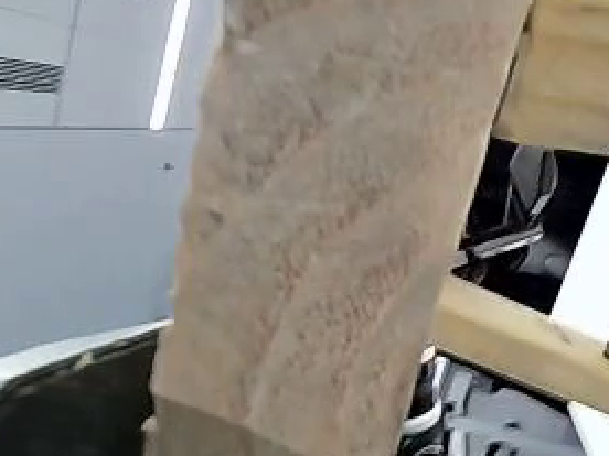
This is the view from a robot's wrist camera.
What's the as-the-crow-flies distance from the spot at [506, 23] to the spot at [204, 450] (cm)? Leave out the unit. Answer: 5.4
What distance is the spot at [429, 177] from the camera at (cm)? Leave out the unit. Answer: 6.7
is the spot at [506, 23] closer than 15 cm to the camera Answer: Yes.
